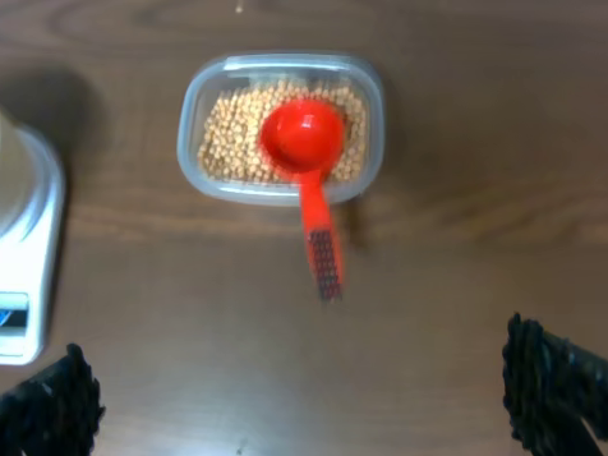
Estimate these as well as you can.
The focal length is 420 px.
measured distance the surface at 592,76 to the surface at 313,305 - 337 mm
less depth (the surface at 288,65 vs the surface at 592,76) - the surface at 288,65
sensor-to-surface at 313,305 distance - 359 mm
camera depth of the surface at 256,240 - 374 mm
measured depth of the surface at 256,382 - 346 mm
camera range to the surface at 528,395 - 89 mm
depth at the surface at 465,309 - 352 mm
